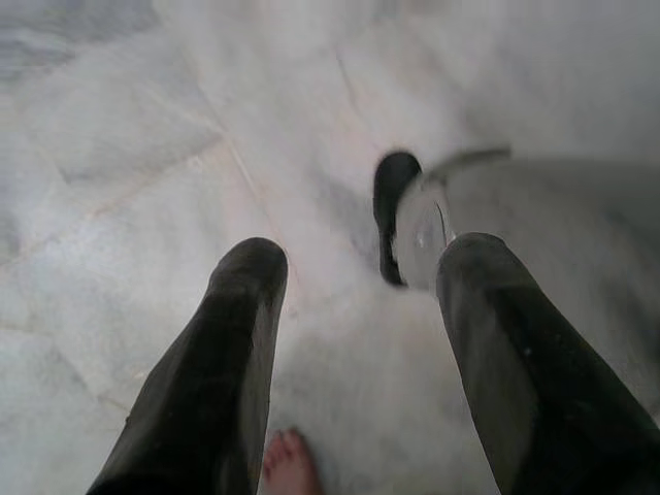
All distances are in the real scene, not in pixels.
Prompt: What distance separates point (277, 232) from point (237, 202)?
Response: 6.7 centimetres.

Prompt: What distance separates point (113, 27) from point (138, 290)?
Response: 34.6 centimetres.

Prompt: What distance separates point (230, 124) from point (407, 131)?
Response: 23.1 centimetres.

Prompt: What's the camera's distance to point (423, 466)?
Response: 60.2 centimetres.

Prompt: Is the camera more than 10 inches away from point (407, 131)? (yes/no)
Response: Yes.

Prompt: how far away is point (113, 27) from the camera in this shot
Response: 52.6 centimetres.

